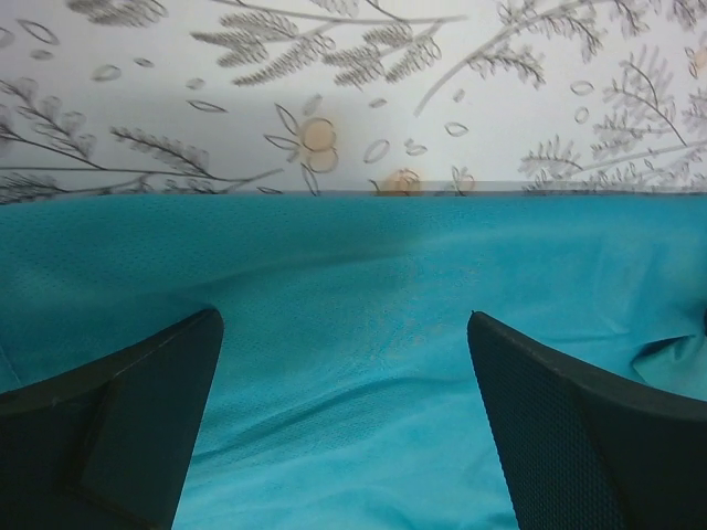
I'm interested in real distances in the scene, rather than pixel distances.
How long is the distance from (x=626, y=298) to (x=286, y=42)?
230mm

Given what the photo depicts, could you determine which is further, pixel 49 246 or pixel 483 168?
pixel 483 168

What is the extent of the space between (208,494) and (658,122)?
25.2 cm

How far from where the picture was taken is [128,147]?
0.369 ft

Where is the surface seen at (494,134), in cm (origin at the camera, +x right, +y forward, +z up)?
(5.4, 15.7, 4.9)

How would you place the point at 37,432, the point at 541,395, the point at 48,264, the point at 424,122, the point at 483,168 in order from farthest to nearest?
the point at 483,168, the point at 424,122, the point at 48,264, the point at 541,395, the point at 37,432

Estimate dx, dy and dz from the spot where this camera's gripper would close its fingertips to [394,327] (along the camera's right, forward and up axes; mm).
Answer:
(22, 27, -6)

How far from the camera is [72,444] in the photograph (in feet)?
0.233

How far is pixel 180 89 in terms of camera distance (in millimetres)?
110

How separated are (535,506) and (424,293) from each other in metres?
0.091

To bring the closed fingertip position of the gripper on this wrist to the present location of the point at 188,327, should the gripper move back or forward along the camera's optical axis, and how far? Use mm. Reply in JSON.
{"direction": "back", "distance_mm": 25}

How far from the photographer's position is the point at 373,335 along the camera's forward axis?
0.174 m

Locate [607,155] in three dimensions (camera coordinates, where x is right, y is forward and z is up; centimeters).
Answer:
(11.4, 18.7, 5.0)

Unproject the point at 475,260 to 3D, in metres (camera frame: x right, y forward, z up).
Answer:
(0.054, 0.179, 0.004)

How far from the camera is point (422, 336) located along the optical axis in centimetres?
18.6

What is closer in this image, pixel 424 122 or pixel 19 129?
pixel 19 129

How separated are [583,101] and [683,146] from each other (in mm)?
80

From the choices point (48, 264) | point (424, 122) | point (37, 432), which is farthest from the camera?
point (424, 122)

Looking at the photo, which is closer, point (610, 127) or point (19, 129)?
point (19, 129)

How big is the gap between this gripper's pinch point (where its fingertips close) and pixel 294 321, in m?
0.018

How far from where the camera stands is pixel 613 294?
235mm

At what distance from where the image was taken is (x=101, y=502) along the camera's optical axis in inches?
3.13

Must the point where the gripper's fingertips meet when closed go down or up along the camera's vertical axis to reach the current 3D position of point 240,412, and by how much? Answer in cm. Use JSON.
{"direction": "down", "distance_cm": 3.6}

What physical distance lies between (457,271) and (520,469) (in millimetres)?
88

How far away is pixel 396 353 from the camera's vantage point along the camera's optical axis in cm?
18.4

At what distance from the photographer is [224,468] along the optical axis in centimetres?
17.6

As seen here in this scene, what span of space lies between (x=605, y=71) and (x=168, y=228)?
16.6 centimetres
